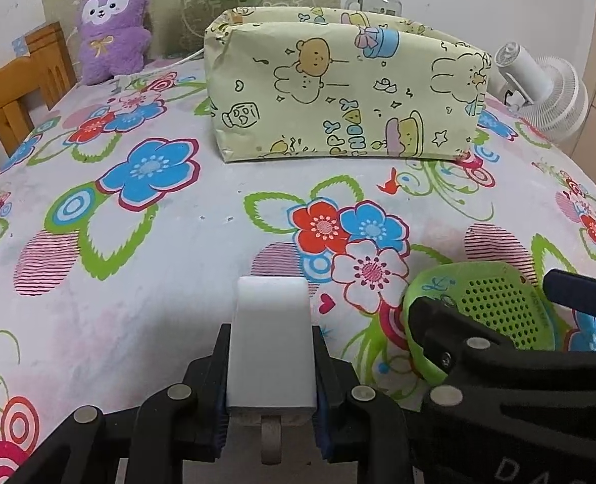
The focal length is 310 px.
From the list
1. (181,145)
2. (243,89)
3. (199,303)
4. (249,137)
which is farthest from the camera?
(181,145)

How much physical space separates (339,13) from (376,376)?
1.051 feet

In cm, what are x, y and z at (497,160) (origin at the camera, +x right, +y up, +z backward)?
(19.2, 7.9, -24.6)

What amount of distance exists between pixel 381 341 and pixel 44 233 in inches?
8.82

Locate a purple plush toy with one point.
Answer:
(111, 27)

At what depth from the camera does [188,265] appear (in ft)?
0.510

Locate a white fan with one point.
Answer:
(541,87)

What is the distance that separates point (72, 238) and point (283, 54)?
6.93 inches

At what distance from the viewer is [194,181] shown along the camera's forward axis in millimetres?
203

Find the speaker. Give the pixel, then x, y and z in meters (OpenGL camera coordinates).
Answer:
(501, 304), at (0.108, -0.031, -0.136)

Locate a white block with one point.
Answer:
(271, 345)

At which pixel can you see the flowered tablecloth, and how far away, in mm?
[162,264], 155 mm

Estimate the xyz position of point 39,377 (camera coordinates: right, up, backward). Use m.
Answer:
(-0.126, -0.067, -0.102)

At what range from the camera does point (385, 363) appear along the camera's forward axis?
0.124 meters

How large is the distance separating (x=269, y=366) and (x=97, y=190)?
0.649 feet

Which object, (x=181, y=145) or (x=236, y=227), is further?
(x=181, y=145)

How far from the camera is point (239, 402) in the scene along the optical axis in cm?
7.6

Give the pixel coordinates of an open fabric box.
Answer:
(344, 87)

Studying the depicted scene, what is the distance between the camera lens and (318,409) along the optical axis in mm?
77

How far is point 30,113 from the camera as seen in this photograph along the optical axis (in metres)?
0.448

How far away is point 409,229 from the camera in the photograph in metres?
0.179

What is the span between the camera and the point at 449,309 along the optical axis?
100 mm

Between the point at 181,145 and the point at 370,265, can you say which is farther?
the point at 181,145
